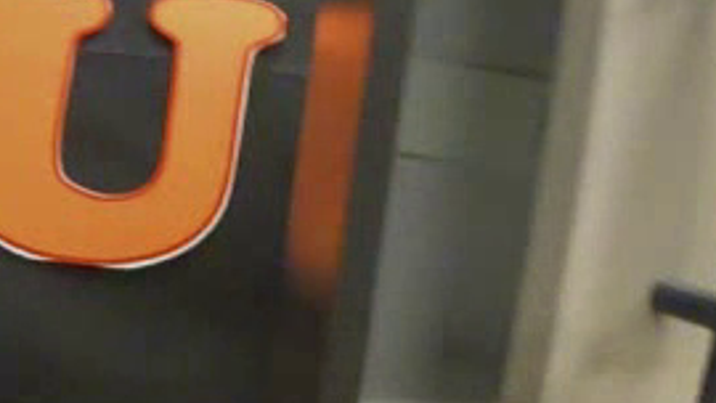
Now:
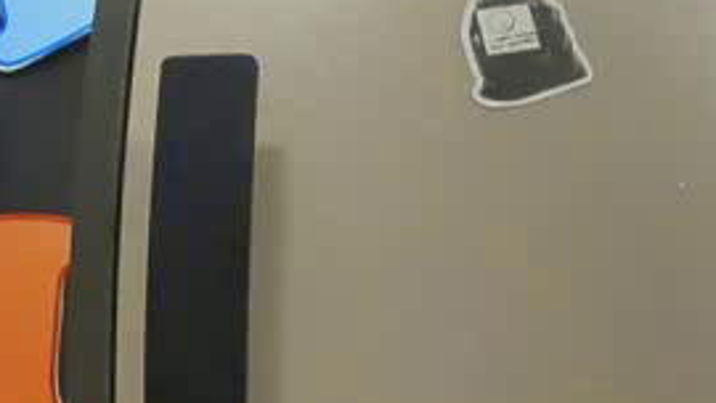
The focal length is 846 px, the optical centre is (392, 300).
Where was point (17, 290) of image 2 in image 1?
[25, 53]
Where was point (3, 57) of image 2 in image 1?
out of view
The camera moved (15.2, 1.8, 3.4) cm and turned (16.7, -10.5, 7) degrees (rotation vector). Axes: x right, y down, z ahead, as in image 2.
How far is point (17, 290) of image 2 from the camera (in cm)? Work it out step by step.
Match in image 1: (25, 53)
Lens distortion: too large to triangulate
Depth: about 77.3 cm
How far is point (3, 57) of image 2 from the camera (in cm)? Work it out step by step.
Match in image 1: out of view, so can't triangulate
Depth: about 83.0 cm
